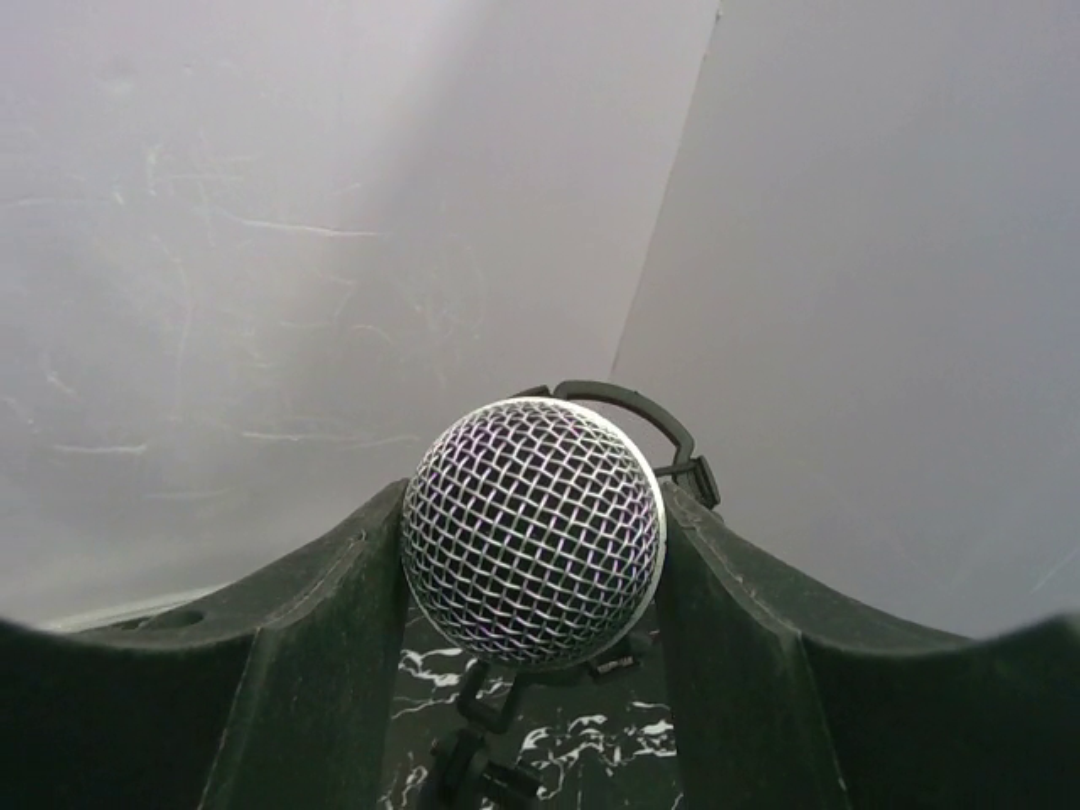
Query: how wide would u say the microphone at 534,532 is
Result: 48 millimetres.
